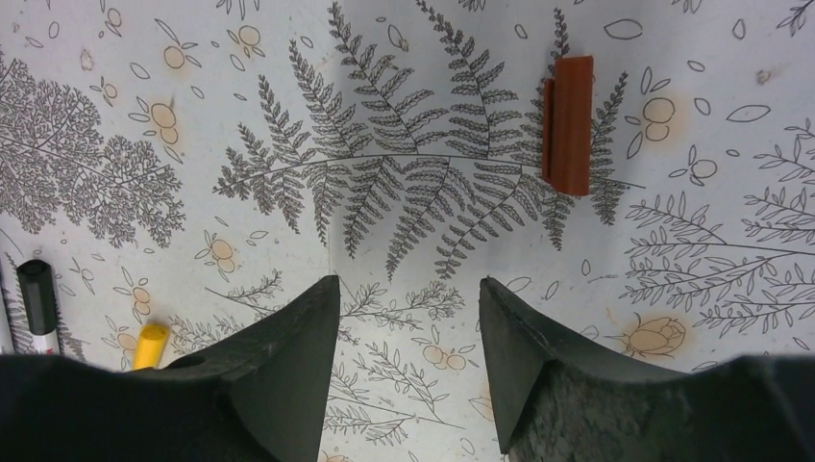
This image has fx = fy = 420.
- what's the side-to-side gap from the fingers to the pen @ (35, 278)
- For the fingers to line up with the pen @ (35, 278), the hand should shift 18.9 cm to the left.
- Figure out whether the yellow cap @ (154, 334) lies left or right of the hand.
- The yellow cap @ (154, 334) lies to the gripper's left.
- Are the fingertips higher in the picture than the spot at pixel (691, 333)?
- Yes.
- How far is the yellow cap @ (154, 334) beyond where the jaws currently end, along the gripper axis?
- The forward distance from the fingertips along the gripper's pointing direction to the yellow cap @ (154, 334) is 1.2 cm.
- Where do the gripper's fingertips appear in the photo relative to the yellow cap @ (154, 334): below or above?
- In the photo, the gripper's fingertips are above the yellow cap @ (154, 334).
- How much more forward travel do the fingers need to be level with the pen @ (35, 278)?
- In the gripper's forward direction, the gap from the tips to the pen @ (35, 278) measures 3.3 cm.
